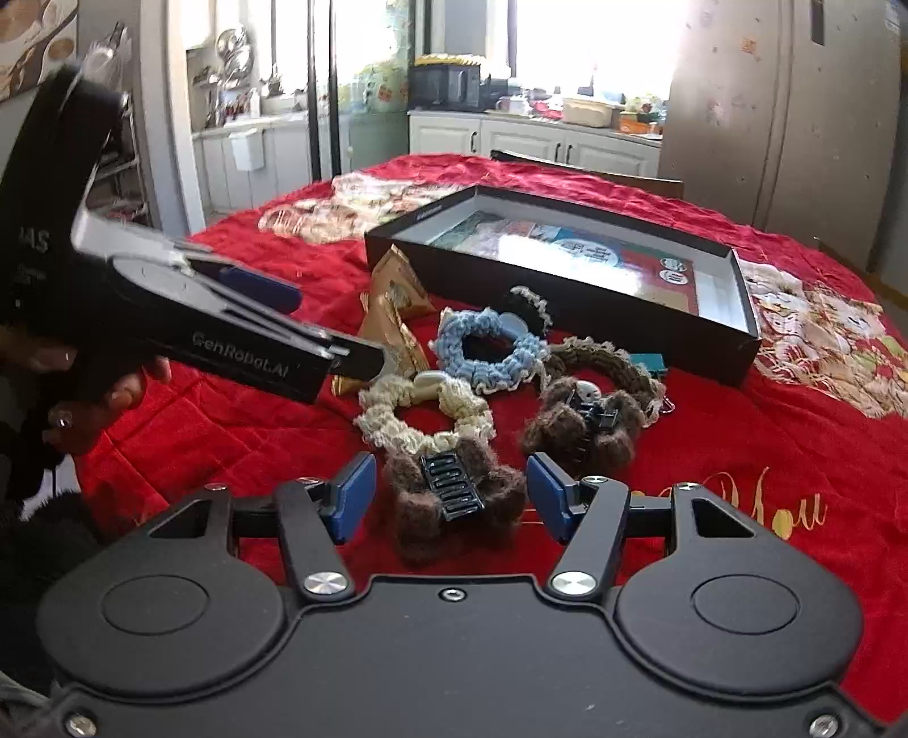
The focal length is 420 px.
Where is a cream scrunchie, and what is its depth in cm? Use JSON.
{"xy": [386, 431], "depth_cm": 19.7}
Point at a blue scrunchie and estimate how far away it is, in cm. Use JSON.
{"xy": [487, 377], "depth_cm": 23.0}
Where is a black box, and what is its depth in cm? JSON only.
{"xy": [600, 267], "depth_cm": 38.5}
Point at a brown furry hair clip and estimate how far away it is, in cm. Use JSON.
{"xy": [424, 534], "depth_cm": 15.5}
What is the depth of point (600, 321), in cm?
28.2
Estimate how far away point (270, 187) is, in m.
2.69
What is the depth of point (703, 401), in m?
0.24
